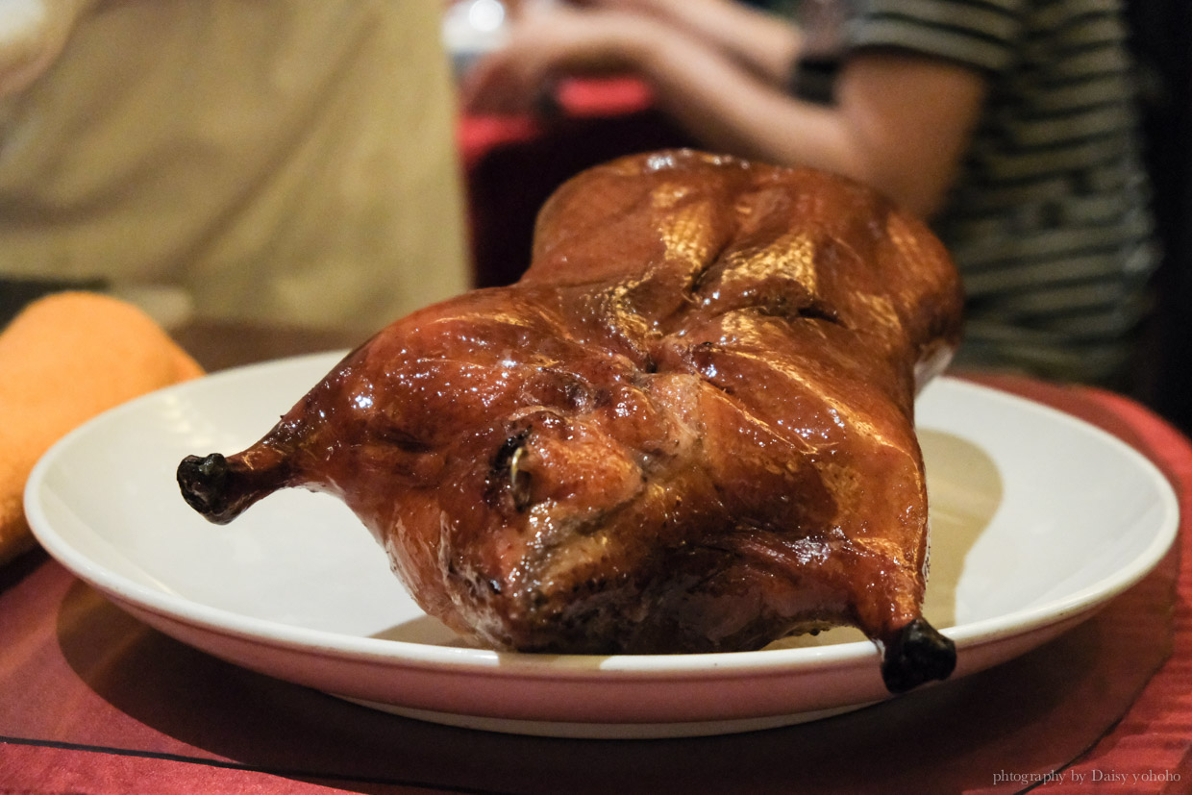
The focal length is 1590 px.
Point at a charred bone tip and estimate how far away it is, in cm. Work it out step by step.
Position in the image: (208, 486)
Edge pixels: (191, 456), (225, 523)
Size in the image = √((225 - 191)² + (523 - 456)²) = 75 px
Real size ≈ 2.1 cm
Distance = focal length · real size / size in the image = 1590 · 2.1 / 75 = 44.5 cm
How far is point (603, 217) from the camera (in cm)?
51.9
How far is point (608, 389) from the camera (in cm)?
43.2
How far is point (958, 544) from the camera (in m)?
0.555
